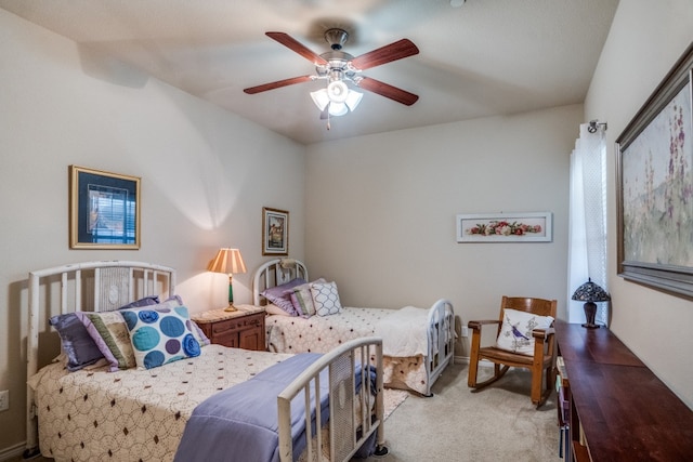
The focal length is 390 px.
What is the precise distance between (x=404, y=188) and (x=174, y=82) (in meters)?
2.54

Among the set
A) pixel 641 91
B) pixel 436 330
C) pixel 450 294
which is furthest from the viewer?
pixel 450 294

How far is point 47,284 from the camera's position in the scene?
244cm

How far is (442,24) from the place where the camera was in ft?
7.74

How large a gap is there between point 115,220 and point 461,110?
323 centimetres

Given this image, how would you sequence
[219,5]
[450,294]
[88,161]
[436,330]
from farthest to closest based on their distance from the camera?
[450,294], [436,330], [88,161], [219,5]

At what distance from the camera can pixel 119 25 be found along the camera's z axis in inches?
95.1

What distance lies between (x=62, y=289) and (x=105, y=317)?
1.23 ft

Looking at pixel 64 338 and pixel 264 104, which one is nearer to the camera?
pixel 64 338

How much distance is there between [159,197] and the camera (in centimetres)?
317

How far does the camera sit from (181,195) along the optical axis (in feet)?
11.0

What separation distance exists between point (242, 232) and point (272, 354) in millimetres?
1733

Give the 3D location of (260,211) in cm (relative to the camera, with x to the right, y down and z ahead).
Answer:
(-95, -22, 427)

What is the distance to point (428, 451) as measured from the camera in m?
2.38

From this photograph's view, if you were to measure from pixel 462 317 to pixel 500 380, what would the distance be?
73 centimetres

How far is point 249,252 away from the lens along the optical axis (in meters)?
4.09

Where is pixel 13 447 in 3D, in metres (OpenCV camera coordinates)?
(-2.00, 1.30, 2.33)

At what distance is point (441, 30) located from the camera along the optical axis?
2.43m

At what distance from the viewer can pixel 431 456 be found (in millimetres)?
2336

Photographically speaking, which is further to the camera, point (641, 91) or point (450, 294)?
point (450, 294)

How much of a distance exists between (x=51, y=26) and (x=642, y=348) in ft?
12.2

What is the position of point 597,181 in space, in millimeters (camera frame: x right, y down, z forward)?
(1648, -327, 2545)
